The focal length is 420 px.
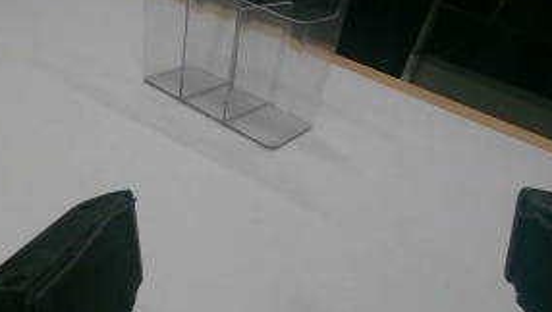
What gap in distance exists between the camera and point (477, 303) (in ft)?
0.67

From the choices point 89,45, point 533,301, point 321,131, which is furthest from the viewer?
point 89,45

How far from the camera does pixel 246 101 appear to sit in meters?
0.28

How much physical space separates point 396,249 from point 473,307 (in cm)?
4.7

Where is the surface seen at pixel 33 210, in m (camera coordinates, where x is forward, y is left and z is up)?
(0.197, 0.113, -0.026)

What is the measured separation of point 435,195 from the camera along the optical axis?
0.920 feet

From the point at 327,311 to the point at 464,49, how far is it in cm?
170.9

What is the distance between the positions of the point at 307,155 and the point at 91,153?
0.445 ft

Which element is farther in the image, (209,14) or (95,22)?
(95,22)

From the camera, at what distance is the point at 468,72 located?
64.71 inches

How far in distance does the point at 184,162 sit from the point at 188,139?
0.088ft

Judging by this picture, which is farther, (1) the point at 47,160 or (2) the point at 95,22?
(2) the point at 95,22

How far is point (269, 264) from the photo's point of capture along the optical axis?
7.82 inches

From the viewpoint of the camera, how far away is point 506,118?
1.63 m

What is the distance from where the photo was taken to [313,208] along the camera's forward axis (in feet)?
0.79

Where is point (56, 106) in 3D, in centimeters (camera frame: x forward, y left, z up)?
(27.4, 14.1, 3.1)

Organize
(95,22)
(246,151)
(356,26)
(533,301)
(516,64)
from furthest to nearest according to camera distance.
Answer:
(356,26) > (516,64) > (95,22) > (246,151) > (533,301)

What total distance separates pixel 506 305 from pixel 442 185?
0.10 meters

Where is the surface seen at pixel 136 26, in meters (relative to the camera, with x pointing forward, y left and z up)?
(0.431, 0.140, 0.130)

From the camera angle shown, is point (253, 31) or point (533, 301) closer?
point (533, 301)

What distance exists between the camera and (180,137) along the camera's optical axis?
0.28 meters

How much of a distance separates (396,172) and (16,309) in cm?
26.8

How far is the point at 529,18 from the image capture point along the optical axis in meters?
1.51
